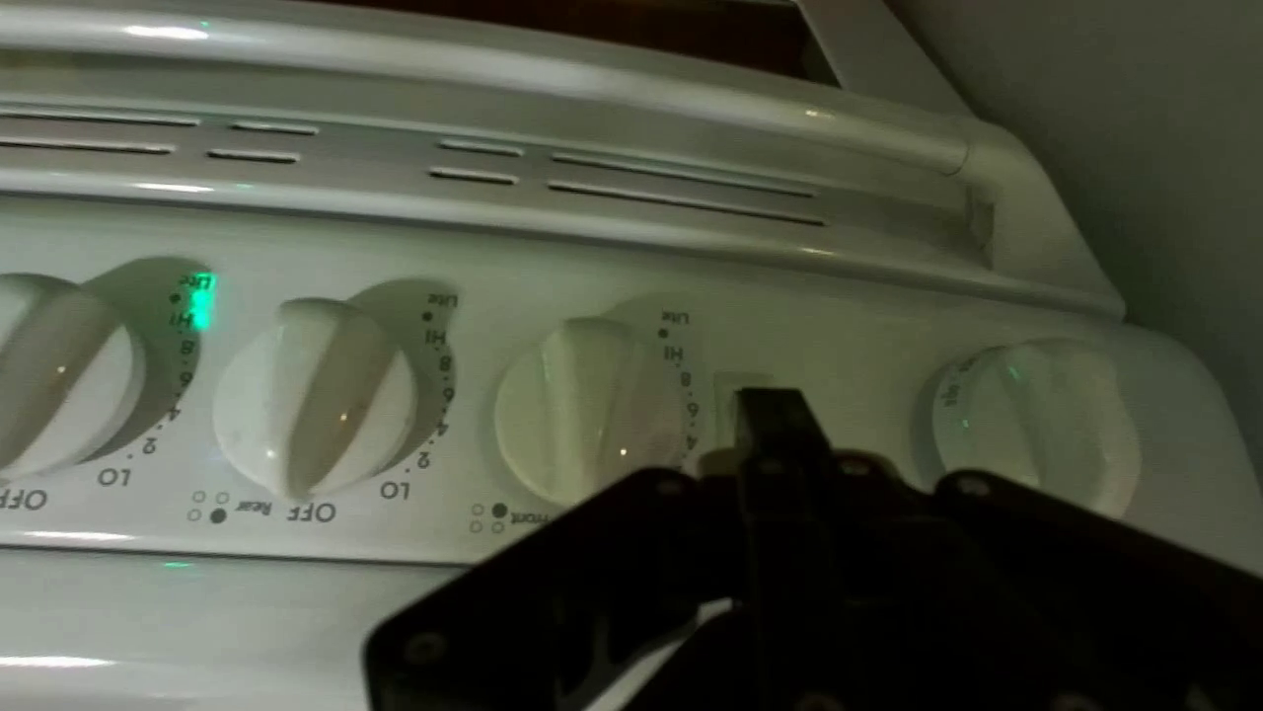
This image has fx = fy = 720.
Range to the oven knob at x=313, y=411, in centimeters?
Looks like 17.4 cm.
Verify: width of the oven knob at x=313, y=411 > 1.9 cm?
yes
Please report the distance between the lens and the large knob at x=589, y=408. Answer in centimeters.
I'd estimate 18.2 cm.
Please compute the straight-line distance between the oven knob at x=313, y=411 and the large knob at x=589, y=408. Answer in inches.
I'd say 2.6 in.
